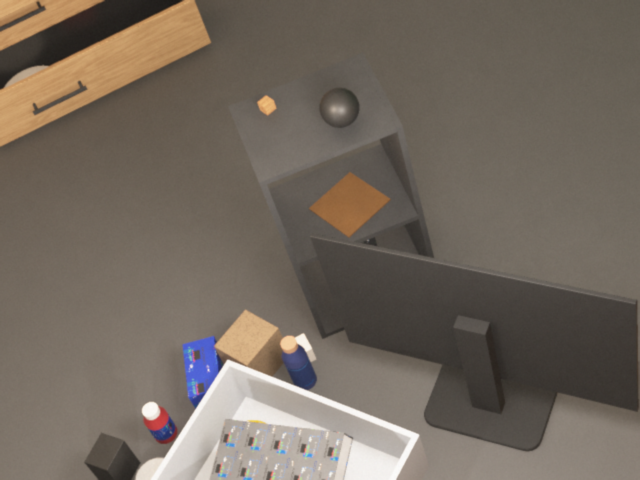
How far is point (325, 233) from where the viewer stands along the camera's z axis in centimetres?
216.4

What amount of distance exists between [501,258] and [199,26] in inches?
39.06

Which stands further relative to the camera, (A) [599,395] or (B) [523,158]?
(B) [523,158]

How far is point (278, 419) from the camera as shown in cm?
223.7

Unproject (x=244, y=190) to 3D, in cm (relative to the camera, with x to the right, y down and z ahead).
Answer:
(-16.6, -10.9, 260.8)

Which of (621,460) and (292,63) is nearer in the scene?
(621,460)

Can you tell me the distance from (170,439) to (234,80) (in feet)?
3.130

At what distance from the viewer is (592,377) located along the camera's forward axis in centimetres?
195.5

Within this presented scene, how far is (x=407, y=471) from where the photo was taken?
202.3 centimetres

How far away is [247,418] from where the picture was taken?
225.3 cm

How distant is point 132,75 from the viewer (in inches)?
113.04

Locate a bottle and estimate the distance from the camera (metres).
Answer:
(159, 423), 2.210 metres

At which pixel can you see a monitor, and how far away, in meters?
(486, 337), 1.936 meters

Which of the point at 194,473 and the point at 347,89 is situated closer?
the point at 347,89

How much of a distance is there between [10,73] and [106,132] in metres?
0.344

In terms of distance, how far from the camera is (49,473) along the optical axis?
7.477 ft

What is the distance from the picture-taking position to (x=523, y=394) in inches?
84.59

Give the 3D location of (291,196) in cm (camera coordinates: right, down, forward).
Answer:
(-5.4, -8.2, 223.5)

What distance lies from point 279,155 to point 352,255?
0.686ft
